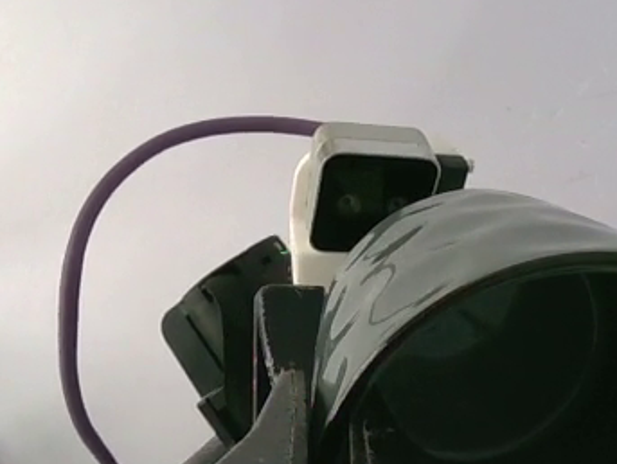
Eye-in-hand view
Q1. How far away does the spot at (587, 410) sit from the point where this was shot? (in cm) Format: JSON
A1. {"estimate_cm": 18.0}

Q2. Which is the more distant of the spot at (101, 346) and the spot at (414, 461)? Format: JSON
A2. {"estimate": "spot at (101, 346)"}

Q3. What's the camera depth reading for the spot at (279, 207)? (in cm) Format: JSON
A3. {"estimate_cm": 68.2}

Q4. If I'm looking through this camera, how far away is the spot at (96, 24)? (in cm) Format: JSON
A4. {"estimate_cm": 73.2}

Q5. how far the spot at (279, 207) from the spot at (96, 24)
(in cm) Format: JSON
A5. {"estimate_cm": 26.2}

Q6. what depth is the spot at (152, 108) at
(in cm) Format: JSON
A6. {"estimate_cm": 71.8}

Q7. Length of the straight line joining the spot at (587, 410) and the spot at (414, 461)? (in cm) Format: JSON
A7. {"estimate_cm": 10.6}

